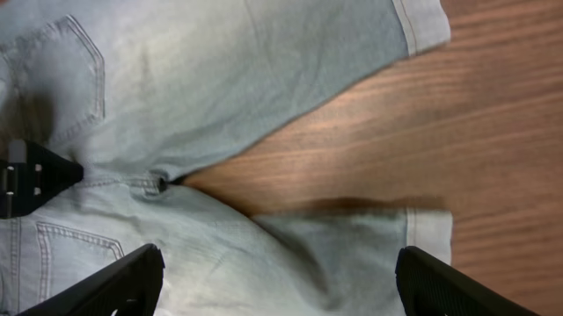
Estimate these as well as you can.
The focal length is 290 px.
Across and up/down, how far is the denim at (149, 84) from where the TCP is pointing? Tell me briefly. -> Approximately 13.5 cm left and 1.7 cm up.
Depth of the denim at (149, 84) from the viewer? Tell me briefly. -> That's 29.4 cm.
